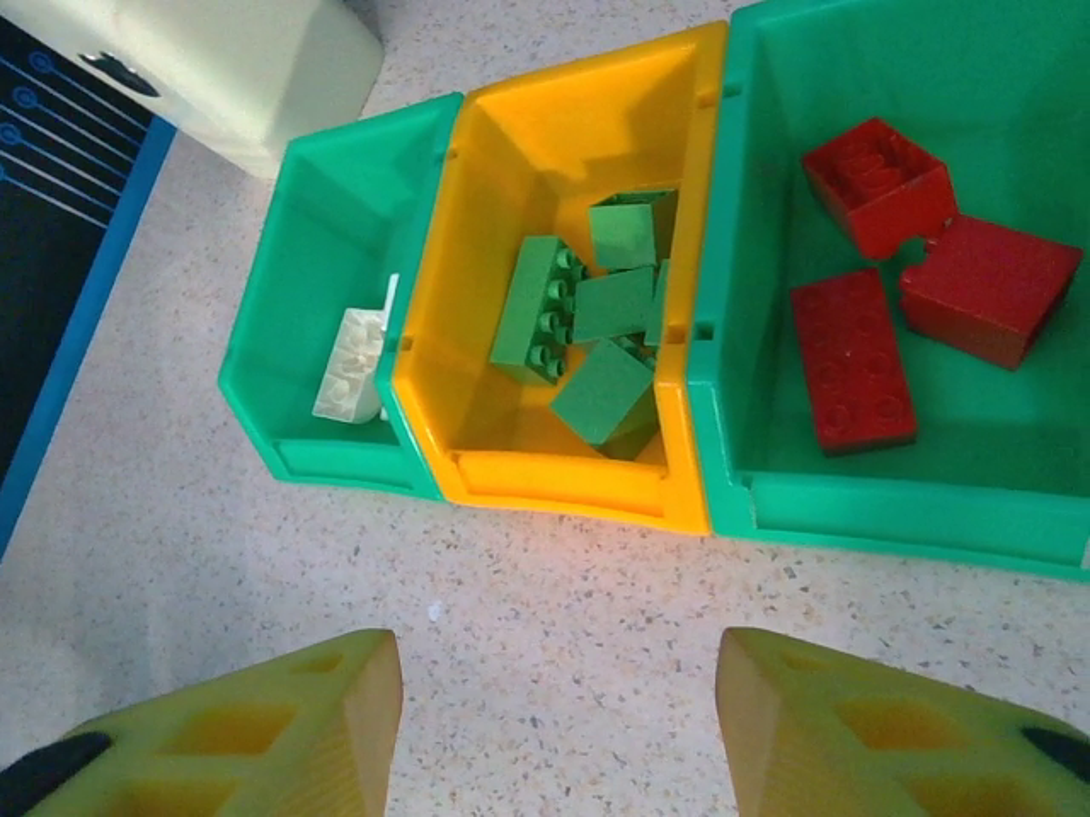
Question: Need to know how long the red lego at [860, 400] is before moving on.
[1] 115mm [2] 210mm [3] 63mm [4] 35mm
Answer: 3

Question: Estimate the physical length of the yellow bin from the picture.
[1] 180mm [2] 44mm [3] 112mm [4] 70mm
Answer: 1

Question: Of the red lego at [860, 400] and the yellow bin, which is a longer way from the camera?
[1] the red lego [2] the yellow bin
Answer: 2

Question: Please compute the straight-line distance between the red lego at [860, 400] and the yellow bin at [550, 140].
[1] 181mm [2] 295mm
Answer: 1

